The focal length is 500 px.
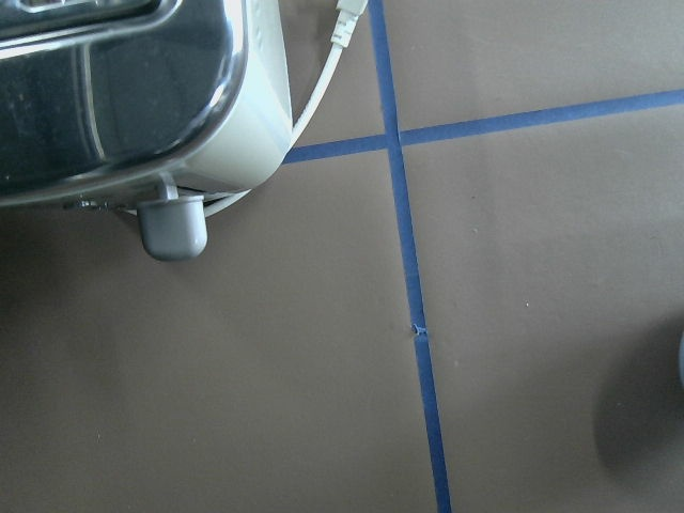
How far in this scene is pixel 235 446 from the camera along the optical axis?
0.357 metres

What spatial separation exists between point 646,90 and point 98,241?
389mm

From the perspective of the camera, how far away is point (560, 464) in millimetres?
359

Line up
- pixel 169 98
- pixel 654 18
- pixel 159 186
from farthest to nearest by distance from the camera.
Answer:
1. pixel 654 18
2. pixel 159 186
3. pixel 169 98

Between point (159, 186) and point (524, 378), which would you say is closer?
point (159, 186)

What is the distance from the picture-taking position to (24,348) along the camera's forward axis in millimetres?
350

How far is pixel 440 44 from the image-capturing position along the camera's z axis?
334mm

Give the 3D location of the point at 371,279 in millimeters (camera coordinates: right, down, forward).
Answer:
(20, 14, 347)

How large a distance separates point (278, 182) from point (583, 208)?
0.211 metres

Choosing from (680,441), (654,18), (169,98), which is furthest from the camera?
(680,441)

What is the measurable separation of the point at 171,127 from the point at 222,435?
0.261 m

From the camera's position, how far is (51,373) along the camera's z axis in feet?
1.155

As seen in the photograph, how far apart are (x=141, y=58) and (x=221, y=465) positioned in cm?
29.4

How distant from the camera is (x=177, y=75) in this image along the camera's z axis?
157 millimetres

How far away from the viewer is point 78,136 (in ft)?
0.520

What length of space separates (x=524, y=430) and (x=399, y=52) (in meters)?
0.278

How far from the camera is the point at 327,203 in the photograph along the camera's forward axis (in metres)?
0.343

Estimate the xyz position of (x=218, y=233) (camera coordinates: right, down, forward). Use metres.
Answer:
(-0.086, -0.018, 0.344)

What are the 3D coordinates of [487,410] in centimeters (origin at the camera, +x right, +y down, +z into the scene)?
(10.4, 10.8, 35.5)

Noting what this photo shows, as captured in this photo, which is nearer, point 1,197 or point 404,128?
point 1,197

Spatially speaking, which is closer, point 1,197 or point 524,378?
point 1,197

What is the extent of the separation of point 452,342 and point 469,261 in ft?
0.192

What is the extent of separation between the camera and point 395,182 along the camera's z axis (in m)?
0.342
